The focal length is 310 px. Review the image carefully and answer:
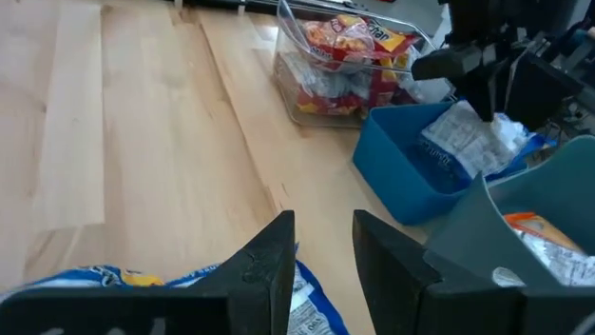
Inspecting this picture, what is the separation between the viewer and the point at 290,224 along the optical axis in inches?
3.62

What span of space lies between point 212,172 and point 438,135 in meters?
0.272

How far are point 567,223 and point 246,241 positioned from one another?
0.386 m

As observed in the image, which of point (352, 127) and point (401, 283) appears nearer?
point (401, 283)

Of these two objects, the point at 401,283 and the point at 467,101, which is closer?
the point at 401,283

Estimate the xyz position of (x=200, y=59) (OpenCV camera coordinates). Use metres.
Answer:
(-0.134, -0.149, 0.424)

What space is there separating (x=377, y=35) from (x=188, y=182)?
0.278 metres

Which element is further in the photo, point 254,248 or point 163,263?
point 163,263

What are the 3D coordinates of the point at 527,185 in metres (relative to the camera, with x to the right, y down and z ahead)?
(0.275, 0.021, 0.364)

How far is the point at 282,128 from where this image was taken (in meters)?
0.376

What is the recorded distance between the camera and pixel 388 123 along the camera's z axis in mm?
370

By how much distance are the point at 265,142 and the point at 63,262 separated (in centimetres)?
21.0

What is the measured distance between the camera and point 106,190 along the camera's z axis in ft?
0.836

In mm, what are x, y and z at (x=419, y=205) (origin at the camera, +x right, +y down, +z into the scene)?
(120, 37, 301)

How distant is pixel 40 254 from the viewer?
209mm

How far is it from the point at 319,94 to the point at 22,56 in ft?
1.070

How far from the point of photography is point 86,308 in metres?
0.033

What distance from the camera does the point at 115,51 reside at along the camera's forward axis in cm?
38.1

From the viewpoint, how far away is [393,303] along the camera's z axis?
2.82 inches

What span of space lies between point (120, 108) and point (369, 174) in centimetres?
27.7

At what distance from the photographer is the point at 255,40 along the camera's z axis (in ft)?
1.665

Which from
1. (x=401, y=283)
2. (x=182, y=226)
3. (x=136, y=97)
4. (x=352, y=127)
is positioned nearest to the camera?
(x=401, y=283)

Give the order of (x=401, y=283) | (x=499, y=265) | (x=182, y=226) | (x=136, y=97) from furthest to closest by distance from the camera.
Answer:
(x=136, y=97)
(x=182, y=226)
(x=499, y=265)
(x=401, y=283)
